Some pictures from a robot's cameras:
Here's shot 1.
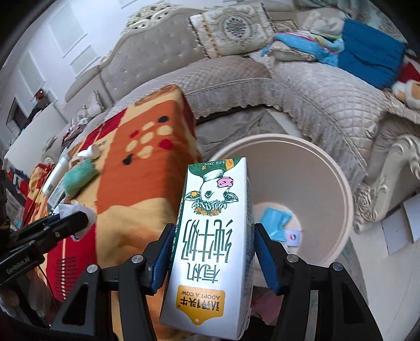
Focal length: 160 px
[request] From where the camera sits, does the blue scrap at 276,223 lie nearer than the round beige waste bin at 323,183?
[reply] Nope.
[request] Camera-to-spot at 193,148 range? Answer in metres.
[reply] 0.392 m.
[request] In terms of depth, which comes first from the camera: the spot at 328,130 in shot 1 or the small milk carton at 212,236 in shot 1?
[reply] The small milk carton at 212,236 in shot 1.
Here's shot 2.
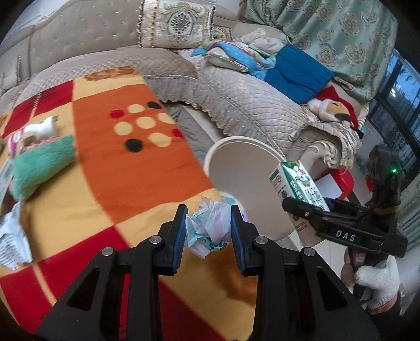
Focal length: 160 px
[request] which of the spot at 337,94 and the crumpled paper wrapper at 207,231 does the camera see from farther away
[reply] The spot at 337,94.
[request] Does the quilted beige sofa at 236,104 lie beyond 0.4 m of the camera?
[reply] Yep.
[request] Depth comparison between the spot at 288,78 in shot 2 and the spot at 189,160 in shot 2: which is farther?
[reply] The spot at 288,78 in shot 2.
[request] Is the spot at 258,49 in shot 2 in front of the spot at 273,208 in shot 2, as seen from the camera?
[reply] Nope.
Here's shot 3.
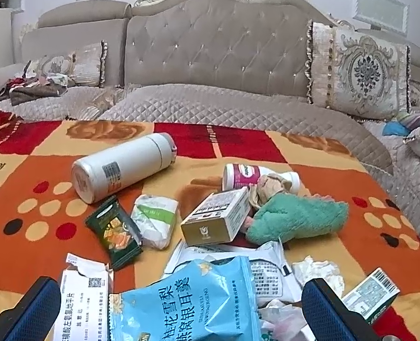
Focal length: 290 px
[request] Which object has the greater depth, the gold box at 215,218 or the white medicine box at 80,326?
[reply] The gold box.
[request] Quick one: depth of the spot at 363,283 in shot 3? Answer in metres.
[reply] 0.215 m.
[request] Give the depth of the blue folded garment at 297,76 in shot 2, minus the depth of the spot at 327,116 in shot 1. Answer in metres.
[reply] 0.367 m.
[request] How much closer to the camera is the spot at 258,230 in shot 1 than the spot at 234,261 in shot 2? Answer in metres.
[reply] 0.055 m.
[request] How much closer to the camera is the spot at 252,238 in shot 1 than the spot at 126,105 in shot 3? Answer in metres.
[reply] 1.149 m.
